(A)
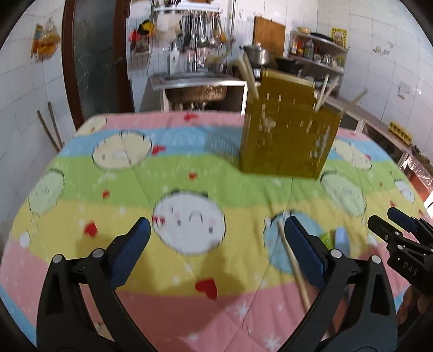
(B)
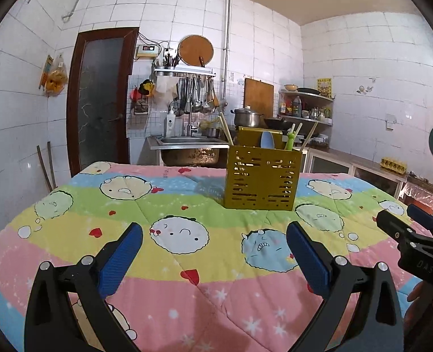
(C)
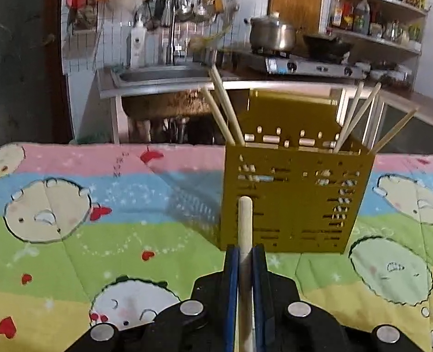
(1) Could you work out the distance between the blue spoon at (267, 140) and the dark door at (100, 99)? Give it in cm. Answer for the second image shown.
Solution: The straight-line distance between the blue spoon at (267, 140) and the dark door at (100, 99) is 157 cm.
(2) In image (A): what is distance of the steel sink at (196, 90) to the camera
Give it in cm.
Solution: The camera is separated from the steel sink at (196, 90) by 100 cm.
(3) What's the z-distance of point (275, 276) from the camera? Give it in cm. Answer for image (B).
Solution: Relative to the camera, point (275, 276) sits at a depth of 19 cm.
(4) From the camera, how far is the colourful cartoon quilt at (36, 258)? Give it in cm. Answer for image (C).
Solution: The camera is separated from the colourful cartoon quilt at (36, 258) by 27 cm.
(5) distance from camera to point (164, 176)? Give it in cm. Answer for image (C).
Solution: Relative to the camera, point (164, 176) sits at a depth of 43 cm.
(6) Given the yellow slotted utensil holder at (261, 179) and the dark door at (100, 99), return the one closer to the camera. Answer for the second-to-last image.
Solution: From the camera's viewpoint, the closer of the yellow slotted utensil holder at (261, 179) and the dark door at (100, 99) is the yellow slotted utensil holder.
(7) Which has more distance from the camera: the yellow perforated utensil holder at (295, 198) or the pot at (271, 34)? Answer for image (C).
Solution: Of the two, the pot at (271, 34) and the yellow perforated utensil holder at (295, 198), the farther is the pot.
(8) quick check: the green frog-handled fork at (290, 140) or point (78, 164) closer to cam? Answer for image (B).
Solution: Looking at the green frog-handled fork at (290, 140) and point (78, 164), the camera sits closer to the green frog-handled fork at (290, 140).
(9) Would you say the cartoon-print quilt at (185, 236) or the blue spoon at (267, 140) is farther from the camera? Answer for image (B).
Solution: Between the cartoon-print quilt at (185, 236) and the blue spoon at (267, 140), the object deeper in the scene is the blue spoon.
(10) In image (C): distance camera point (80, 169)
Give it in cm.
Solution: From the lens, point (80, 169) is about 44 cm away.
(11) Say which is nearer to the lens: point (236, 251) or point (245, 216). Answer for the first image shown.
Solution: Comparing point (236, 251) with point (245, 216), the nearer to the camera is point (236, 251).
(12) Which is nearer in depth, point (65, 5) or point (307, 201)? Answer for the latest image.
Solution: Of point (65, 5) and point (307, 201), the one in front from the camera's view is point (307, 201).
